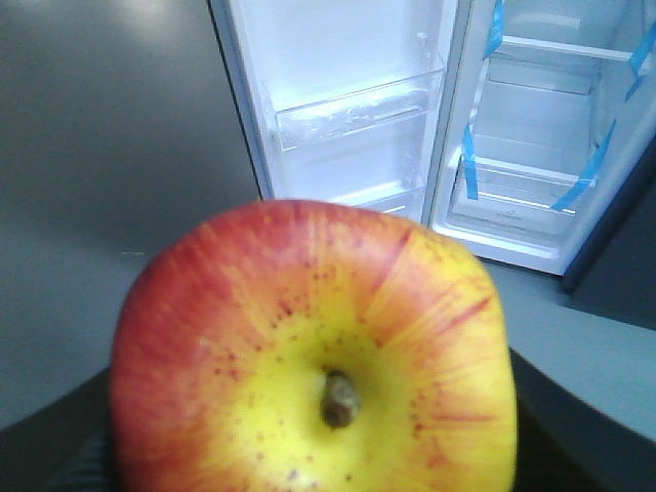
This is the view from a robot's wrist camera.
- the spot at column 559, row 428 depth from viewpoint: 3.0 in
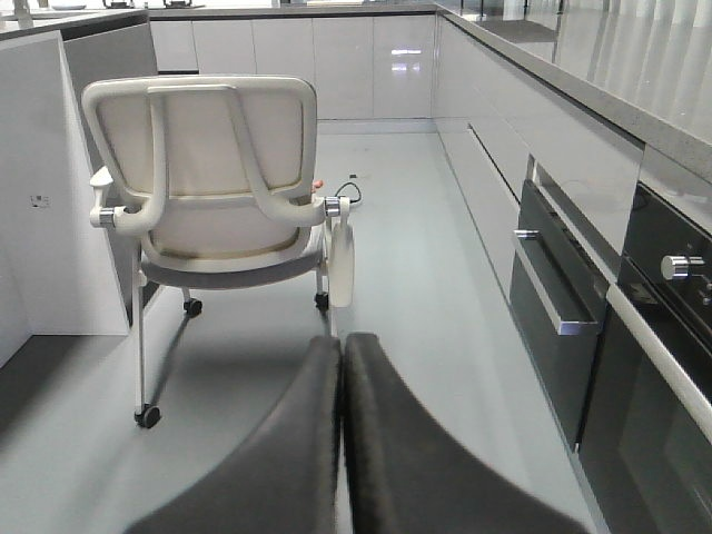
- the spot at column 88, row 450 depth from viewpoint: 51.3 in
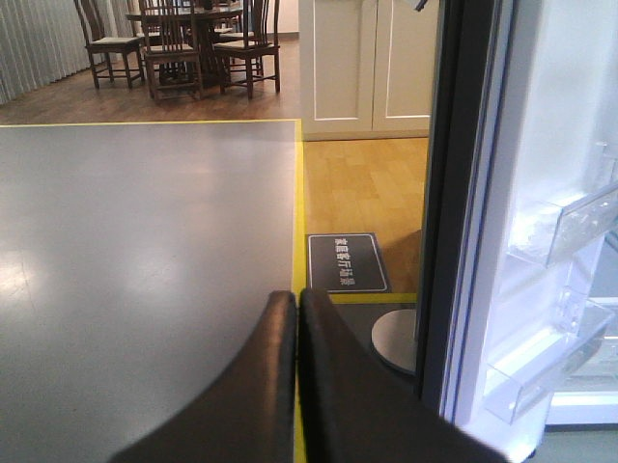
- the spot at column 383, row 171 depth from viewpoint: 107.9 in
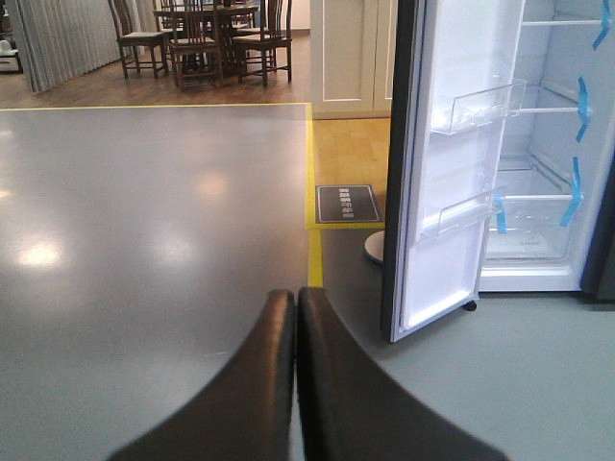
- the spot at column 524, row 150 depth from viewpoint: 72.2 in
